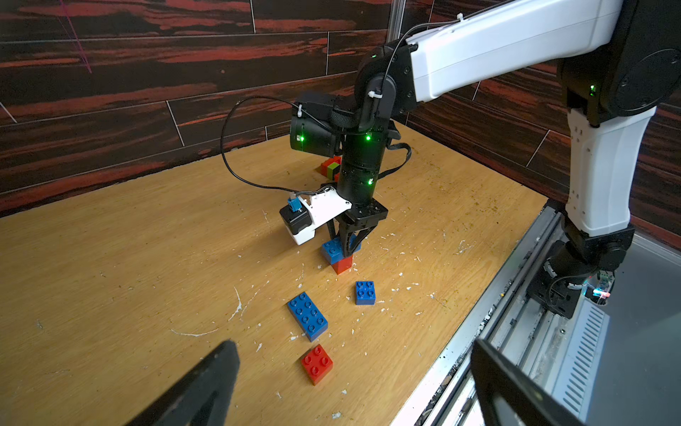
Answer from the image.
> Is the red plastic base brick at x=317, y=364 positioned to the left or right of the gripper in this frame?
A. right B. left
B. left
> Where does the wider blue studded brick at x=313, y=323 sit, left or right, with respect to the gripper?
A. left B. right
A. left
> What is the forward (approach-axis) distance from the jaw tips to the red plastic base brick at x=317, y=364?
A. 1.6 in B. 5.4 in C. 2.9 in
B. 5.4 in
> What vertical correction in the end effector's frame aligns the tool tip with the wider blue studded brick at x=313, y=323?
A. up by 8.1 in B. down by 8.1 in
B. down by 8.1 in
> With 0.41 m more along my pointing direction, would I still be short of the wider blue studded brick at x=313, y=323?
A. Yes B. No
B. No
